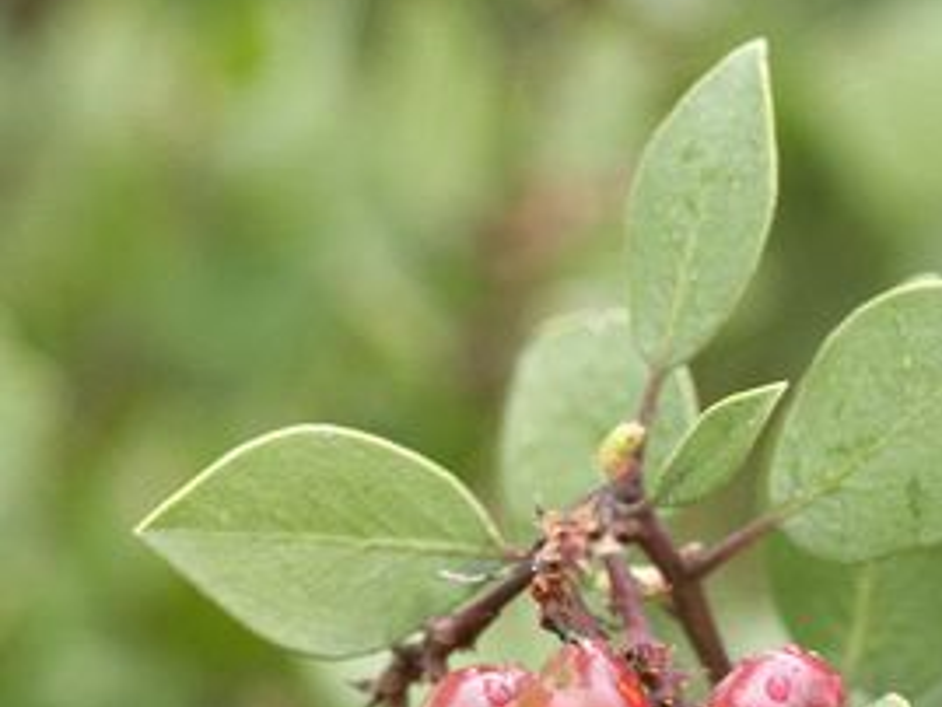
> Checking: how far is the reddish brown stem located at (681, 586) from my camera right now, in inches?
approximately 9.8 inches
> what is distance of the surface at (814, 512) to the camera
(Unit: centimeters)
approximately 25.1 centimeters
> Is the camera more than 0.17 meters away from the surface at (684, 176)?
yes
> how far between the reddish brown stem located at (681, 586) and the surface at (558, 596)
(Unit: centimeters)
approximately 1.3 centimeters
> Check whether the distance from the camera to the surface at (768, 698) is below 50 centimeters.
yes
